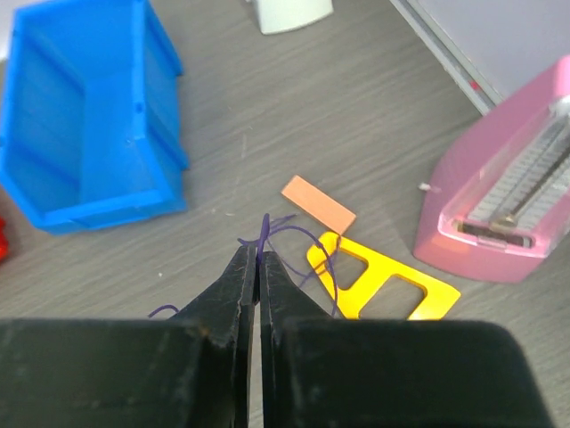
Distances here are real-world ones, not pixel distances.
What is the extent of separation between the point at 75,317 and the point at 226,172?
223 millimetres

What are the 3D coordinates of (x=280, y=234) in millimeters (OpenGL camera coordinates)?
(-5, -21, -392)

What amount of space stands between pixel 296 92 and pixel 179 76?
15.4 centimetres

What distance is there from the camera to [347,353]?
0.033m

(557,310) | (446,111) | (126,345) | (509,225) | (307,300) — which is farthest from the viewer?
(446,111)

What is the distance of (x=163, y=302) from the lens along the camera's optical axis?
1.264 feet

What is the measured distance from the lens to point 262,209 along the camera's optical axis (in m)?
0.404

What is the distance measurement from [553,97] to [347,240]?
20.4 cm

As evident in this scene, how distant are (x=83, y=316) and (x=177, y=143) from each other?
20.8cm

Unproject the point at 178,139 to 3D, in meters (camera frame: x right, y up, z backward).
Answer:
(-0.122, 0.085, -0.435)

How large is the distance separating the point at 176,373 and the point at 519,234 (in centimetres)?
31.5

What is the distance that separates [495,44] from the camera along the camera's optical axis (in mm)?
410

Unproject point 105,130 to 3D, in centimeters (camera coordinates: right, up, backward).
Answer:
(-22.3, 10.3, -46.5)

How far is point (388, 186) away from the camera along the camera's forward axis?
394 millimetres

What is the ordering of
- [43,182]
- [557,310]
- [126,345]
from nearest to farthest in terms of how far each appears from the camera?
[126,345], [557,310], [43,182]

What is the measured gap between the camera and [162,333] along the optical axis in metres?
0.033

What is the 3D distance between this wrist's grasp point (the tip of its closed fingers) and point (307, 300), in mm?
56

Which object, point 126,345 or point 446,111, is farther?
point 446,111

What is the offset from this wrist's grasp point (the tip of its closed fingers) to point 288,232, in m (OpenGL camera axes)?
(0.014, -0.001, -0.243)

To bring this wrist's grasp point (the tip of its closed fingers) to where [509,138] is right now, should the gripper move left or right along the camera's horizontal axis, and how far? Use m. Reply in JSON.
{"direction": "right", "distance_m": 0.139}

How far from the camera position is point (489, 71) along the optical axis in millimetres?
421

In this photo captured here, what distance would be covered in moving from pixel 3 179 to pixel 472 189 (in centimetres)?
39.2

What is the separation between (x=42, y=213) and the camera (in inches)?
14.54

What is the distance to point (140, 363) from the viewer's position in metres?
0.032

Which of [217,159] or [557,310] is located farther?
[217,159]

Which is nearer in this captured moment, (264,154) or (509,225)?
(509,225)

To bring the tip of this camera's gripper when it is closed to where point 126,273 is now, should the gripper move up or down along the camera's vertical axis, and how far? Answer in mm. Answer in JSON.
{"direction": "down", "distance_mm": 46}
